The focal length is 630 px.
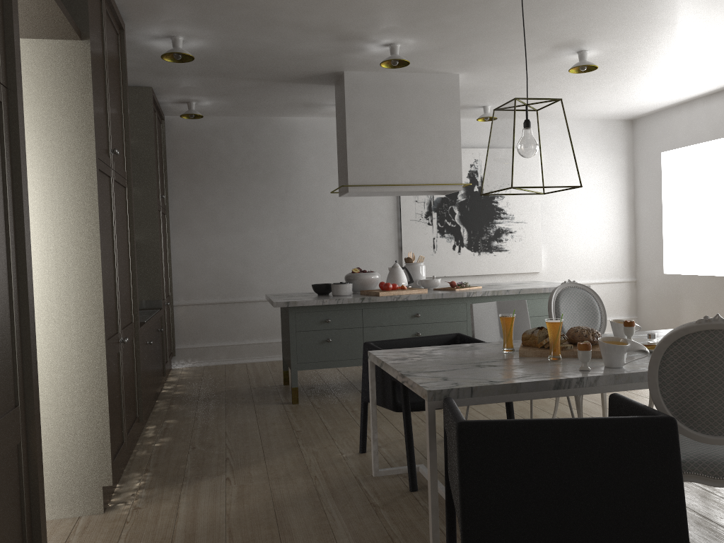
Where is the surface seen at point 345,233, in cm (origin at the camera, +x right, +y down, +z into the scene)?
(-17, -38, 628)

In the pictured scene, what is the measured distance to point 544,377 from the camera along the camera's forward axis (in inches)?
86.3

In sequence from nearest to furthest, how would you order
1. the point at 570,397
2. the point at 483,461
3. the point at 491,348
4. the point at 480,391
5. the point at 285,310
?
1. the point at 483,461
2. the point at 480,391
3. the point at 491,348
4. the point at 570,397
5. the point at 285,310

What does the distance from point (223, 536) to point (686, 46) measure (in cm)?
425

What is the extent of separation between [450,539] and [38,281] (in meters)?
1.86

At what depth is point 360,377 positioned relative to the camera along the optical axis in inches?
204

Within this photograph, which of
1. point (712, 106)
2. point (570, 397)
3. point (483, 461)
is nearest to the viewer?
point (483, 461)

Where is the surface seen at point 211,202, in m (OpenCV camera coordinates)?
(-1.44, -0.66, 5.99)

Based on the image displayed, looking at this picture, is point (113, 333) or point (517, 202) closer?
point (113, 333)

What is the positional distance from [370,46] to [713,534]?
10.7 feet

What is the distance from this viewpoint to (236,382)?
5135 mm

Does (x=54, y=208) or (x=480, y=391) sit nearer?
(x=480, y=391)

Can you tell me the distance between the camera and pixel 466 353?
2722 millimetres

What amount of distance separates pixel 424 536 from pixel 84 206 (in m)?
1.85

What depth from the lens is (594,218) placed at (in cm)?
686

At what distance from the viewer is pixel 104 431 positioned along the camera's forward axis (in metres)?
2.58

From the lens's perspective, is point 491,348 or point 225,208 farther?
point 225,208

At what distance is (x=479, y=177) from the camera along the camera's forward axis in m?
6.52

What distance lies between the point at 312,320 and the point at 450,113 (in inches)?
75.5

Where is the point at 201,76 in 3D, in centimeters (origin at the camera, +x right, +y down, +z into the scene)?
(-118, -144, 464)

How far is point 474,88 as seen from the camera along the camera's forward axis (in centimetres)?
526

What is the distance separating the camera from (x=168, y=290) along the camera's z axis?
5.84 metres

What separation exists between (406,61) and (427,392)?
2641 mm
